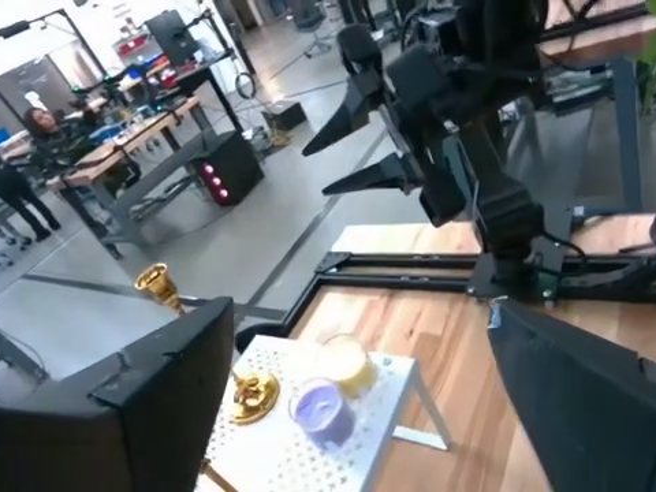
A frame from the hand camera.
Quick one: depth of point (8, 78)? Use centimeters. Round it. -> 423
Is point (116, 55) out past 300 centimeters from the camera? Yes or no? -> yes
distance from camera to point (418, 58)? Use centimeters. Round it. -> 33
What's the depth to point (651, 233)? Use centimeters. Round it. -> 64
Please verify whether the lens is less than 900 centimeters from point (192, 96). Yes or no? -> yes
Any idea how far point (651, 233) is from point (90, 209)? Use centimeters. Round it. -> 388
